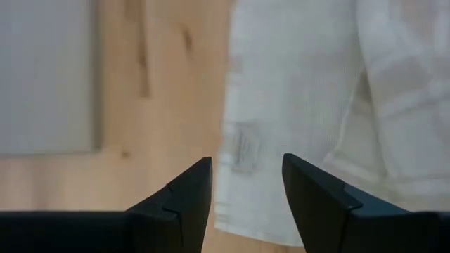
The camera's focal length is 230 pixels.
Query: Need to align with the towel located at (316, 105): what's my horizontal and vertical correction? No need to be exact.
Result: The horizontal and vertical correction to target the towel located at (316, 105) is 7 cm to the right and 1 cm up.
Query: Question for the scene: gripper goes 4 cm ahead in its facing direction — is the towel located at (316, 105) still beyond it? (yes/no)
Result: Yes.
